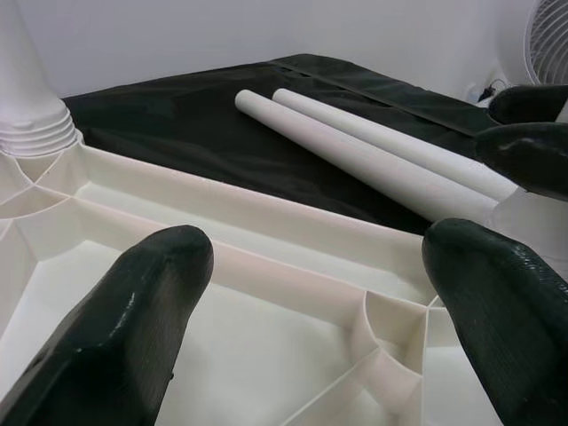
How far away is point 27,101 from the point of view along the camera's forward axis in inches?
9.33

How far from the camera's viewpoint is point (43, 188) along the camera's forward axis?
239 mm

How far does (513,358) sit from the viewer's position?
0.07 metres

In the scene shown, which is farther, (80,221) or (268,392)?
(80,221)

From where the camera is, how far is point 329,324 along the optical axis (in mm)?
211

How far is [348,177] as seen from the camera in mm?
359

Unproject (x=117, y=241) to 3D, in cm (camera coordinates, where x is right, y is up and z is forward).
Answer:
(-11.6, -2.2, 24.2)

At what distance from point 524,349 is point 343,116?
0.36 meters

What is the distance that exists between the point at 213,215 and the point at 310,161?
0.15m

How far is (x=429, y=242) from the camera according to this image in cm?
9.4

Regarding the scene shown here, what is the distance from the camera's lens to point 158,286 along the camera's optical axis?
0.07 metres

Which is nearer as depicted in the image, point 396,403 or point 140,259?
point 140,259

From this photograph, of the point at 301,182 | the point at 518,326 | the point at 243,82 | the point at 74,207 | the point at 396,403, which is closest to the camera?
the point at 518,326

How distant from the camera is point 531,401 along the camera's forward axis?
0.06m

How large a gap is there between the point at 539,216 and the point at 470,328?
11.2 cm

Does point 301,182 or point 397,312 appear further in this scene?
point 301,182

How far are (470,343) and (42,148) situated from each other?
11.03 inches

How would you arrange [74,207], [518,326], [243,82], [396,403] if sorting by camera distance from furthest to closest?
[243,82] → [74,207] → [396,403] → [518,326]

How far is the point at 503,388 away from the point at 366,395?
12.2 centimetres

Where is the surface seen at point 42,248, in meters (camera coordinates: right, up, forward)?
(-0.161, -0.026, 0.231)

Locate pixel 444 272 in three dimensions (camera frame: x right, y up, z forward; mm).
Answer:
(39, -16, 90)

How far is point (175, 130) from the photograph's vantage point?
0.41 m

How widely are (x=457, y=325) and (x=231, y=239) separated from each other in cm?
18.7
